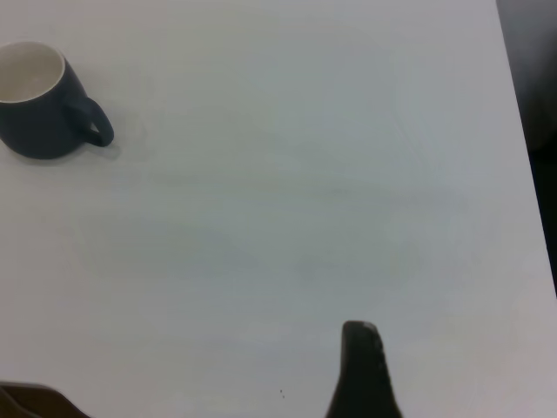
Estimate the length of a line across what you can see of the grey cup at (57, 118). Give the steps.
Real size ≈ 11.0 cm
Edges: (57, 50), (57, 158)
Apparent size = 158 − 50 = 108 px
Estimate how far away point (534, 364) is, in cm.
46.4
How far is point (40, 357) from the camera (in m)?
0.462
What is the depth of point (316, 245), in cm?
51.6
